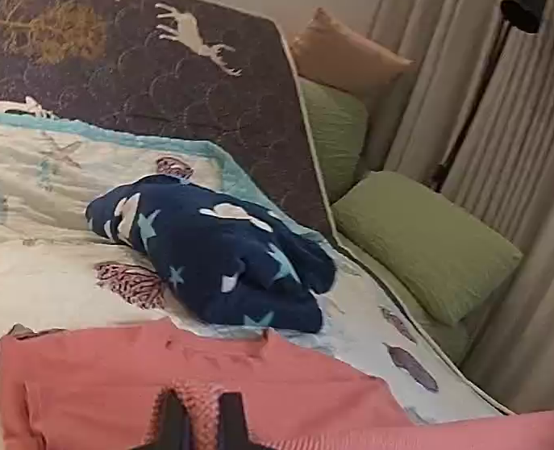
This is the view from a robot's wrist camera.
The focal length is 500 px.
1. In three-dimensional space, how far apart are the spot at column 353, row 160 and the spot at column 33, row 368? Report lengths in inches.
about 54.0 inches
2. From where this photo was taken, how far away is the spot at column 127, row 101? Report lengths in inches.
about 40.8 inches
3. how far is the spot at column 137, row 133 from the pink garment located at column 102, row 411 in real life
Report lengths in inches.
about 31.2 inches
